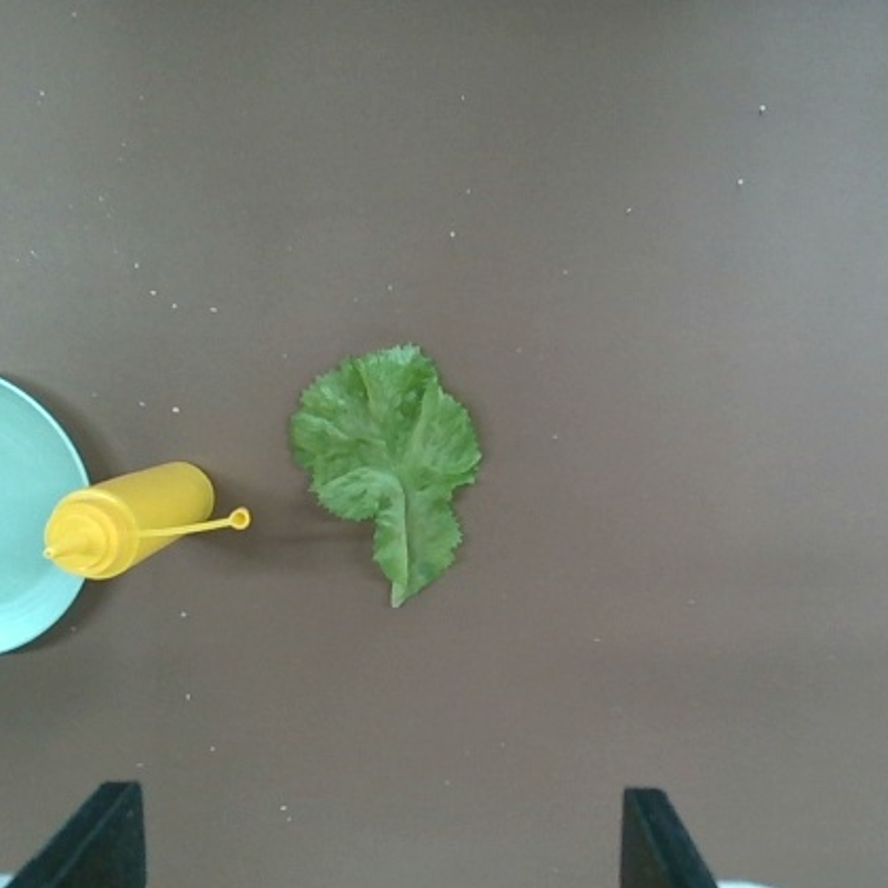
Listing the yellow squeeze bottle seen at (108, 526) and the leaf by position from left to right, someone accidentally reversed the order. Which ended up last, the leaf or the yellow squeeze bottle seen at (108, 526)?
the yellow squeeze bottle

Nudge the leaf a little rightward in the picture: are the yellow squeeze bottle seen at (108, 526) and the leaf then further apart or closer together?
further apart

